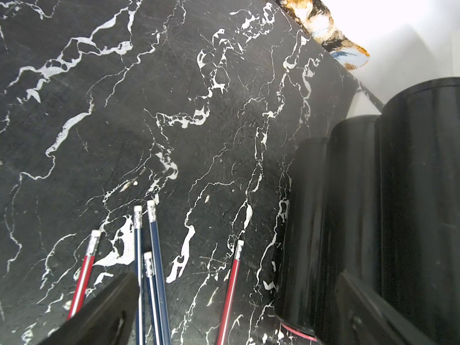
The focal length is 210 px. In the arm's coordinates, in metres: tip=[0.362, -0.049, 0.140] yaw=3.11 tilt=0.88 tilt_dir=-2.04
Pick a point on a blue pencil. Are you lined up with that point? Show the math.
Blue pencil: pixel (160, 291)
Spot straight below the gripper: (179, 258)
Offset right in the picture ≈ -0.016 m
Offset up in the picture ≈ -0.025 m
Picture right, in the arm's axes = (cos(yaw), sin(yaw)) = (cos(3.11), sin(3.11)) = (-1.000, 0.032)
Picture up, in the arm's axes = (-sin(yaw), cos(yaw)) = (-0.032, -1.000)
Move = offset right × picture right + offset up × picture up = -0.016 × (-1.000, 0.032) + (-0.025) × (-0.032, -1.000) = (0.017, 0.024) m
Target = tip + move = (0.362, -0.049) + (0.017, 0.024) = (0.379, -0.025) m
Length of the move = √(0.017² + 0.024²) = 0.029 m
Lined up (within 0.02 m)? 0.029 ≥ 0.02, so no
